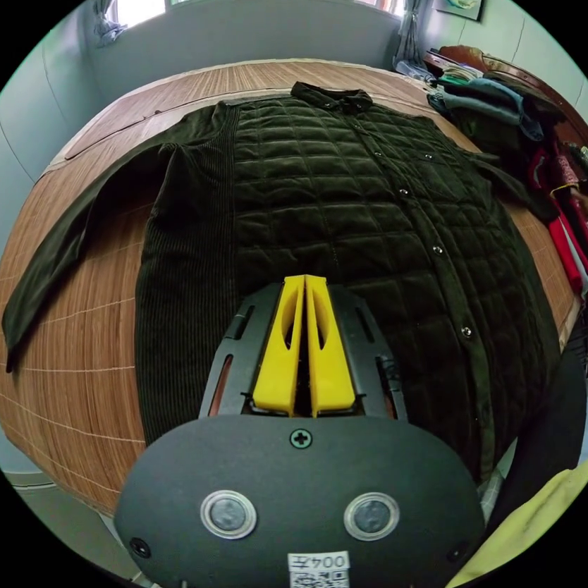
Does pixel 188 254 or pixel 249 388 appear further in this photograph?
pixel 188 254

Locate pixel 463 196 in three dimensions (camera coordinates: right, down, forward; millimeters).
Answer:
(263, -148, 213)

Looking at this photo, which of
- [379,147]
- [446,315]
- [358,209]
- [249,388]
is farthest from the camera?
[379,147]

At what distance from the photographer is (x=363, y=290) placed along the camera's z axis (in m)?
0.15

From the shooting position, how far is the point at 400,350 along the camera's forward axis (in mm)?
137

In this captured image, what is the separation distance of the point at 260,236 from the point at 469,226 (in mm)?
271

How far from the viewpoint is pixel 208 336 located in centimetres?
13.5

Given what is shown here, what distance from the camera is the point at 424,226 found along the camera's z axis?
0.18 metres

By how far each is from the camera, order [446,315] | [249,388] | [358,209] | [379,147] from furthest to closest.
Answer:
[379,147] → [358,209] → [446,315] → [249,388]

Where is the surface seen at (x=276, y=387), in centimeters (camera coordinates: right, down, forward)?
(-0.6, 3.3, 6.6)

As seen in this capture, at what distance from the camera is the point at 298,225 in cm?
17.2

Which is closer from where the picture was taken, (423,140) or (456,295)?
(456,295)

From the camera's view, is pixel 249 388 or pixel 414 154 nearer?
pixel 249 388

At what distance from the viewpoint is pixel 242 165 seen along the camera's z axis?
202 mm

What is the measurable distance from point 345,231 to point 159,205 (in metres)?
0.18

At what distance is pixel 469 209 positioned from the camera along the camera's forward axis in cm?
20.5

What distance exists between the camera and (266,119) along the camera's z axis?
245 millimetres

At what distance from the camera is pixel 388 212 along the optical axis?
18.6cm

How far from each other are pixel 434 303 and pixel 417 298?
2.0cm

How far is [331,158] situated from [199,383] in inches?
10.90

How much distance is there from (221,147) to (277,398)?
291mm

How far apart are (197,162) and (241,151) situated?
61mm

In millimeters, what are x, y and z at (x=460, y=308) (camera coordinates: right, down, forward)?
(161, 16, 150)
